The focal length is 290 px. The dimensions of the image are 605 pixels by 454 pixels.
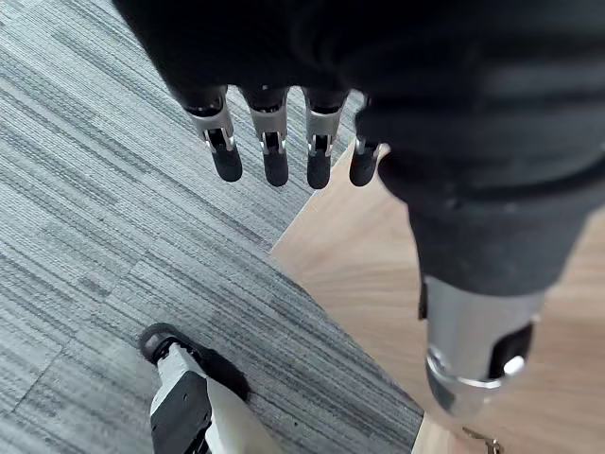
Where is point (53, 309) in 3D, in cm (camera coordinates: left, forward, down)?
(38.4, 42.8, 11.1)

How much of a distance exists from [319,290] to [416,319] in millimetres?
178

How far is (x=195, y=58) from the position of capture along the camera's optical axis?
57 millimetres

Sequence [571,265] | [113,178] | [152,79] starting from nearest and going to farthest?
[571,265], [113,178], [152,79]

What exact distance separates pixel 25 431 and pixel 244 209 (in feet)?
1.469

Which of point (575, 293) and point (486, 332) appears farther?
point (575, 293)

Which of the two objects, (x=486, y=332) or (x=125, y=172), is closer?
(x=486, y=332)

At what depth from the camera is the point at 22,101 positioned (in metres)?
0.486

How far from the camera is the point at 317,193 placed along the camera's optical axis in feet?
0.819

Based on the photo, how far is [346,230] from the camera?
0.847 ft

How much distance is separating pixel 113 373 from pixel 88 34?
622 mm

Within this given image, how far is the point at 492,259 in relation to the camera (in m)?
0.049

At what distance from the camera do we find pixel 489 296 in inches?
2.16

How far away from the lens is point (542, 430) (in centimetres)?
26.8

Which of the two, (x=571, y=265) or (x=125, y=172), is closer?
(x=571, y=265)

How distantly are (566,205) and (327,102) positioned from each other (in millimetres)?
106

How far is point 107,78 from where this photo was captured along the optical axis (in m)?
0.538

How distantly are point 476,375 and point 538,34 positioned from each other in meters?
0.071

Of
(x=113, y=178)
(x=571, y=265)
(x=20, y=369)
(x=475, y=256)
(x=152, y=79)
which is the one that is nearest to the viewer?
(x=475, y=256)

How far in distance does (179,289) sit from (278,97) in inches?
17.67

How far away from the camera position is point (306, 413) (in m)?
0.490

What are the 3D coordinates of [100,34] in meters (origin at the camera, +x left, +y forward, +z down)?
(0.410, 0.557, -0.393)

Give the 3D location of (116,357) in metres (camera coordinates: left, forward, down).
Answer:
(0.293, 0.435, 0.186)
